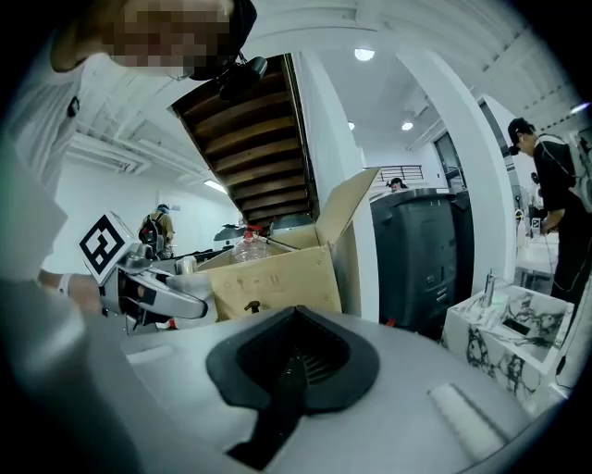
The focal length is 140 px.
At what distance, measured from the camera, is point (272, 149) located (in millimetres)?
1533

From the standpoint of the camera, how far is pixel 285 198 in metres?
2.21

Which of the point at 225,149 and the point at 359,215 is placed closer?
the point at 359,215

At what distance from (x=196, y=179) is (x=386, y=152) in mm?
6172

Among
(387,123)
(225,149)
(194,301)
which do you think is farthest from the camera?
(387,123)

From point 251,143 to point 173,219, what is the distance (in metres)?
2.03

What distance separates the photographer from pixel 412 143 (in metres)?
4.10

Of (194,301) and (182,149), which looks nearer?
(194,301)

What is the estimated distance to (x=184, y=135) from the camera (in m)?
1.25

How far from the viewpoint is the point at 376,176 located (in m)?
0.32

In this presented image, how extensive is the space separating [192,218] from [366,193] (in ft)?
10.80

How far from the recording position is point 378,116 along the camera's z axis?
3298mm

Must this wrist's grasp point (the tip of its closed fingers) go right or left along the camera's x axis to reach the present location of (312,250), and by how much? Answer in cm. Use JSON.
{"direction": "right", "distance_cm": 4.9}

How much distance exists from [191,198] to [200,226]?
0.64 metres

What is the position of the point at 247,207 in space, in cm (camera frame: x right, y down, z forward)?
(-84.5, -48.2, 230.6)

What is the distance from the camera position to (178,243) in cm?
216.1

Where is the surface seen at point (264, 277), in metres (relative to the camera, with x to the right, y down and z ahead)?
(-0.099, 0.126, 0.411)

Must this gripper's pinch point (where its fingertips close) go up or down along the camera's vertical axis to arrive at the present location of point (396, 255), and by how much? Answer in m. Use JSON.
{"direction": "down", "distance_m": 0.054}

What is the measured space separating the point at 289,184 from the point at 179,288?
2003 mm

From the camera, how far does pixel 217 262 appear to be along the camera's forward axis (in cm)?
67.4

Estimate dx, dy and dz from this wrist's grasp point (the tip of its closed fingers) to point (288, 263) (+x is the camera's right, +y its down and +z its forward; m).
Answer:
(-0.017, 0.025, 0.286)

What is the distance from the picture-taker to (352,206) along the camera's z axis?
36.1 cm

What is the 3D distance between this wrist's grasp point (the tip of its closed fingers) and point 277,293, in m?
0.34

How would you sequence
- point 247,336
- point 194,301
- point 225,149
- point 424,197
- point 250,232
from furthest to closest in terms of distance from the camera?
point 225,149, point 250,232, point 424,197, point 194,301, point 247,336

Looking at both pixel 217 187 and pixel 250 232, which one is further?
pixel 217 187

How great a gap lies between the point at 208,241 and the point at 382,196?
3432 mm

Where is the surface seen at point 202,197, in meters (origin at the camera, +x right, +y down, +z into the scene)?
(-2.218, -0.897, 2.864)
